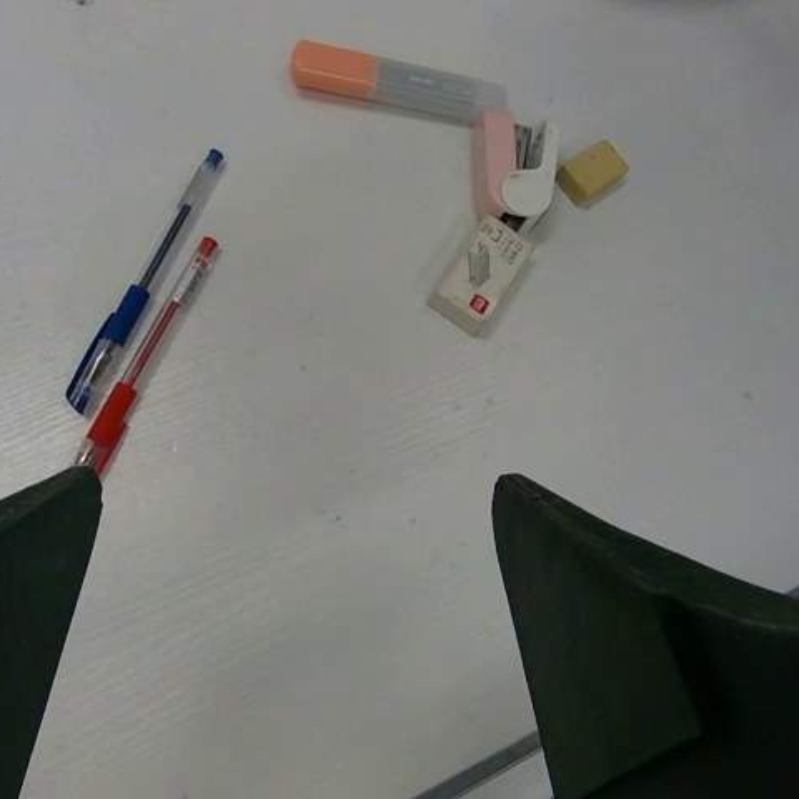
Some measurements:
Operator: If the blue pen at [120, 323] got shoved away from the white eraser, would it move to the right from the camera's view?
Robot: no
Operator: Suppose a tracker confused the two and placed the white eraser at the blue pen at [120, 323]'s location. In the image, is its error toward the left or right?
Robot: left
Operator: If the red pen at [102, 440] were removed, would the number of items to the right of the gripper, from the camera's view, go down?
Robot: no
